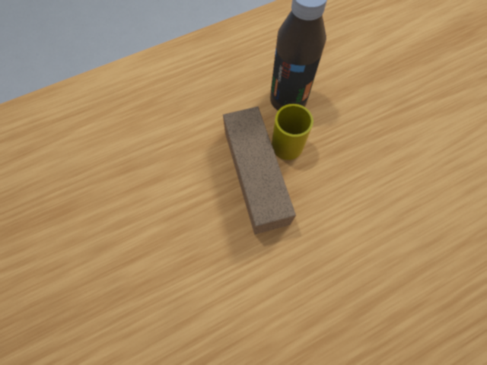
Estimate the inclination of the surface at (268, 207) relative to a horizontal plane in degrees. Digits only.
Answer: 0
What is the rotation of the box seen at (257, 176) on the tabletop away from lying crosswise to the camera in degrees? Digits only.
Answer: 75
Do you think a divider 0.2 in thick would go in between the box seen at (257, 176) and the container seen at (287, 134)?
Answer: Yes.
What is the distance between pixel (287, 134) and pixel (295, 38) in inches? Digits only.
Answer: 3.5
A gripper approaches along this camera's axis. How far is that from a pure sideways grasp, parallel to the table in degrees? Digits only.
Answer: 69
